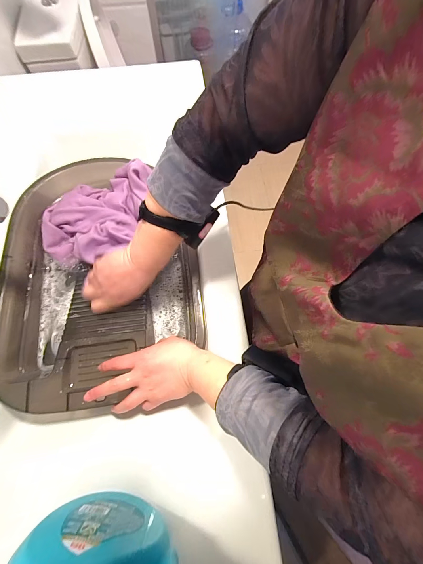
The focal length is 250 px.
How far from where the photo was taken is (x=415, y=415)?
12.8 centimetres

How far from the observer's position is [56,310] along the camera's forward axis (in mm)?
475

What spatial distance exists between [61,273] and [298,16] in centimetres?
51.1

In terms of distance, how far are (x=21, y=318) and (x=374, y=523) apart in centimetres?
51.2

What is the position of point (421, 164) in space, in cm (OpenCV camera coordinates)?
(9.9, -5.5, 11.8)

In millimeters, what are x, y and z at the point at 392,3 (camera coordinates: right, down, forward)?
(81, -125, 113)

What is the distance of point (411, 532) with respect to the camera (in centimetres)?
14.4

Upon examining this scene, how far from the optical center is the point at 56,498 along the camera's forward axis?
342mm

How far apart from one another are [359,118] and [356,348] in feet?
0.431

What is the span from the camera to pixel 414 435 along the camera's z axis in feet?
0.431

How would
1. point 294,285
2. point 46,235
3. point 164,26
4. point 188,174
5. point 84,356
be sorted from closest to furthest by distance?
point 294,285, point 188,174, point 84,356, point 46,235, point 164,26

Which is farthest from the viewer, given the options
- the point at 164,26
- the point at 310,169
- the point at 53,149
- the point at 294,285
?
the point at 164,26

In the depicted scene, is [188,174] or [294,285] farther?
[188,174]

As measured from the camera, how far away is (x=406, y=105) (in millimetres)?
124

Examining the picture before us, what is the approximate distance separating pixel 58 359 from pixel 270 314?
12.86 inches

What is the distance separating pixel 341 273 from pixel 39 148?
92.6 centimetres

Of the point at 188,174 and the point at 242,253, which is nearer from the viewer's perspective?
the point at 188,174

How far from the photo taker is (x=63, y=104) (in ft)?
2.268

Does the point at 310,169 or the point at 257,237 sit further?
the point at 257,237

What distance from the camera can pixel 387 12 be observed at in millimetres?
115

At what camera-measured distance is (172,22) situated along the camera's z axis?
69.44 inches

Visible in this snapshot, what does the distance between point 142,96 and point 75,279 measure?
565 millimetres

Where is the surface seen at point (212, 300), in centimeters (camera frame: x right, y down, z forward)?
(0.1, 3.1, 42.6)
